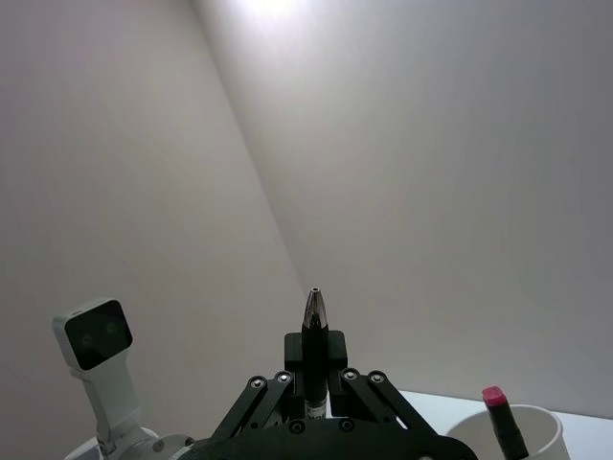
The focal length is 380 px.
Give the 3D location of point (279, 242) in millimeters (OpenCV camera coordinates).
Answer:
(-63, 31, 949)

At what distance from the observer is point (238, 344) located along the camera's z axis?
0.832m

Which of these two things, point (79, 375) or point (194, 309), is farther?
point (194, 309)

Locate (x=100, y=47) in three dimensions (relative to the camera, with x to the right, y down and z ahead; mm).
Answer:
(-387, -347, 708)

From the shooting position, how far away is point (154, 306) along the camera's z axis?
718 millimetres

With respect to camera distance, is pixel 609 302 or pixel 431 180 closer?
pixel 609 302

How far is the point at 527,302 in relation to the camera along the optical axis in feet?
1.570

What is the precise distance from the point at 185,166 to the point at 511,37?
623 mm

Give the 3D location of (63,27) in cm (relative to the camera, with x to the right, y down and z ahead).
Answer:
(-43.1, -36.4, 66.9)

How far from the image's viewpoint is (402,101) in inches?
22.23

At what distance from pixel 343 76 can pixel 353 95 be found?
0.135 ft

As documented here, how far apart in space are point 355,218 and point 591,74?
44.3 centimetres

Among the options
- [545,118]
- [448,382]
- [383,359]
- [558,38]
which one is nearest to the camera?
[558,38]

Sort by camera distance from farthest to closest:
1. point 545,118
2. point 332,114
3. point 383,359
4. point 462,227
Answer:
1. point 383,359
2. point 332,114
3. point 462,227
4. point 545,118

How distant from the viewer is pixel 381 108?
0.606m

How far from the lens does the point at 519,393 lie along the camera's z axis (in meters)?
0.527

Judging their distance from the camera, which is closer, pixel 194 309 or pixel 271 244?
pixel 194 309

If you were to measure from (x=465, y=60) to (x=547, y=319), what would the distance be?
335mm

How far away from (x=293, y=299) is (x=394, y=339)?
29.6cm

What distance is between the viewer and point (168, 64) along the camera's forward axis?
2.638 ft

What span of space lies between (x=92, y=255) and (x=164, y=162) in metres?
0.232

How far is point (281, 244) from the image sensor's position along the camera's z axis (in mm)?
953

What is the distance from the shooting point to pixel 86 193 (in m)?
0.657
